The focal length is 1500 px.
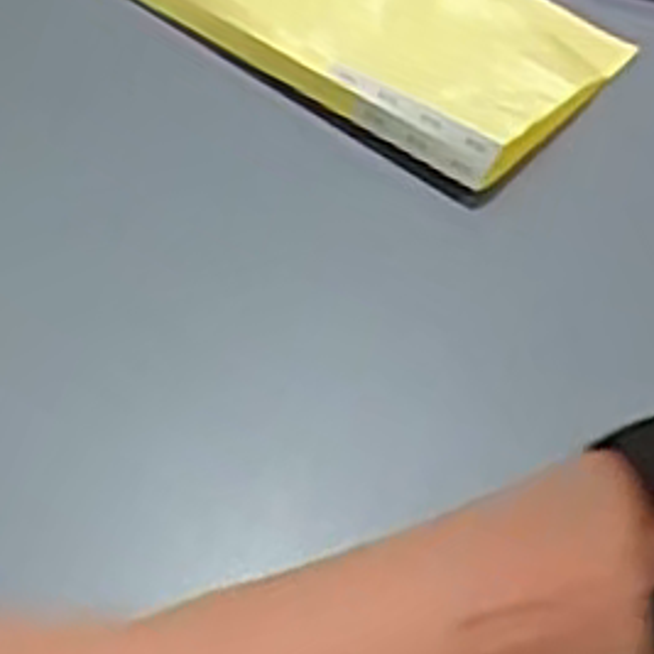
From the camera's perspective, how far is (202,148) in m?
0.607

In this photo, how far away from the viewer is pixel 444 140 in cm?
55.2

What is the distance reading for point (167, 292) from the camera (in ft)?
2.170

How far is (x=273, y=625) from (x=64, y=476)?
434mm

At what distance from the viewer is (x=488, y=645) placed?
12.13 inches

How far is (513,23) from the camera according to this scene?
0.612m

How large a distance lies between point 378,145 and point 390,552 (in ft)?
0.847

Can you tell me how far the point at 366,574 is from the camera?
32.7 centimetres

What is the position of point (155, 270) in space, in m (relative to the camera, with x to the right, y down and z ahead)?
(-0.076, -0.025, 0.659)

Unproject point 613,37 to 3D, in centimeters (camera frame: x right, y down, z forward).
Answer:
(11.8, -12.0, 63.1)

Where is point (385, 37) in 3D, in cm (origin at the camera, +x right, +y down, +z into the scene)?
(2.3, -11.5, 59.5)

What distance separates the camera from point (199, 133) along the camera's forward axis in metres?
0.605

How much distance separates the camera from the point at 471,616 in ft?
1.016

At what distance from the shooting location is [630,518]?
0.318 metres
